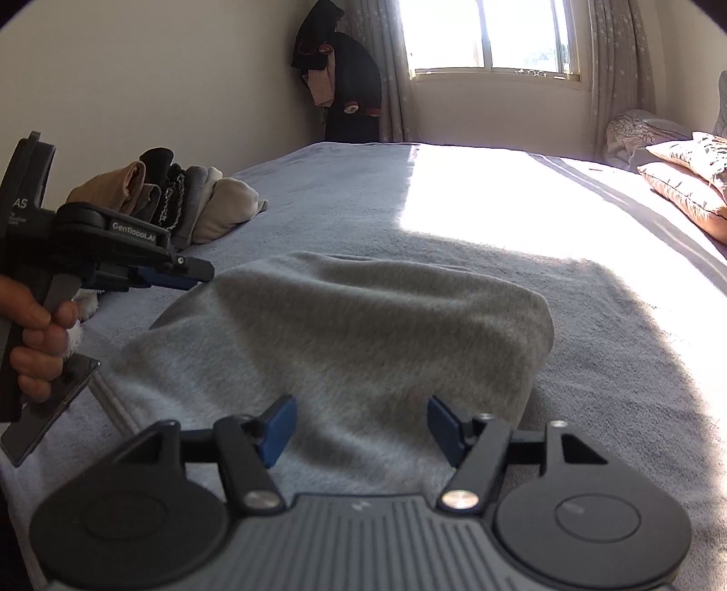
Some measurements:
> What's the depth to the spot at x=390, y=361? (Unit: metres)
0.160 metres
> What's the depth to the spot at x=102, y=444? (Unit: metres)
0.205 metres
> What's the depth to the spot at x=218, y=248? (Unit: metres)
0.530 metres
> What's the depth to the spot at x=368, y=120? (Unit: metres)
2.160 metres
